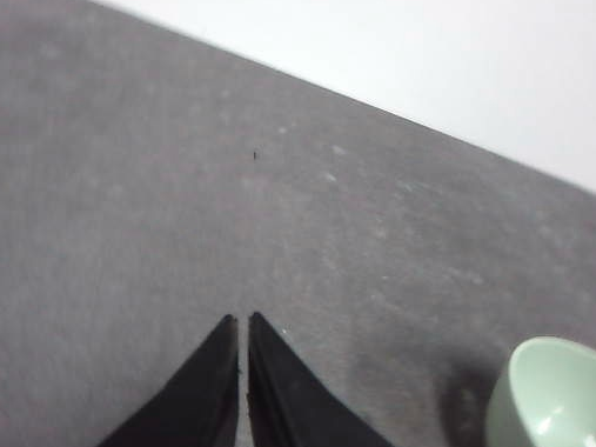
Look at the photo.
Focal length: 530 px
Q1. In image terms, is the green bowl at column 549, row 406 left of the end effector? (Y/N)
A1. N

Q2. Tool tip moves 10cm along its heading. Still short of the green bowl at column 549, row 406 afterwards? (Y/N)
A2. Y

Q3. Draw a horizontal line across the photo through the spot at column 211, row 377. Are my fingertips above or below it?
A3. above

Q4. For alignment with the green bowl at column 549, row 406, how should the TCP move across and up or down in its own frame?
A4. right: 17.6cm; down: 14.9cm

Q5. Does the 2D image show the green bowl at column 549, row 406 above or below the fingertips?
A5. below

